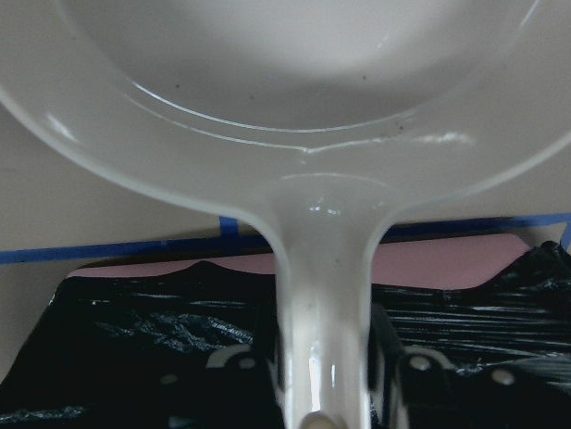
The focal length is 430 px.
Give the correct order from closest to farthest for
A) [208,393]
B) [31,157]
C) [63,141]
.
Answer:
[208,393] < [63,141] < [31,157]

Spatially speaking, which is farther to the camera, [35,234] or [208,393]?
[35,234]

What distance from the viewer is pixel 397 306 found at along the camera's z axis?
0.768ft

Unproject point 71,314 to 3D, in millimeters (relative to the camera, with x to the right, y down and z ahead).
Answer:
(-115, 54, 235)

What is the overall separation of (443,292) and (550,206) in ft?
0.35

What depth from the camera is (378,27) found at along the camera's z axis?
17.6 cm

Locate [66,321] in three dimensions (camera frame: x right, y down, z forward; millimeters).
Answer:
(-116, 57, 231)

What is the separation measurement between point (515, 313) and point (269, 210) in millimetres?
155

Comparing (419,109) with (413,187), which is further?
(419,109)

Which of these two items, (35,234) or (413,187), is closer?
(413,187)

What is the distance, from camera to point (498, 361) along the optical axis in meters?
0.21

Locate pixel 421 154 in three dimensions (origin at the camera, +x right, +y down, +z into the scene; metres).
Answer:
(0.053, -0.024, 0.169)

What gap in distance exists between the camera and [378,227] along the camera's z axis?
0.514 ft

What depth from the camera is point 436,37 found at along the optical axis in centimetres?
17.5

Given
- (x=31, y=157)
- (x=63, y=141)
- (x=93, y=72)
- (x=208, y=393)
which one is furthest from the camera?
(x=31, y=157)

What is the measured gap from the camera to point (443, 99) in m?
0.18

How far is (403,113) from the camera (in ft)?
0.60

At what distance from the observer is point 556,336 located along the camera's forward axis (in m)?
0.22

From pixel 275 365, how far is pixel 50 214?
18.7cm

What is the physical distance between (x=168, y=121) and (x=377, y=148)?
85 millimetres

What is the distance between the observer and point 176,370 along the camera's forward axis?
0.11 m

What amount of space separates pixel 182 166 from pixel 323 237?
0.06 m
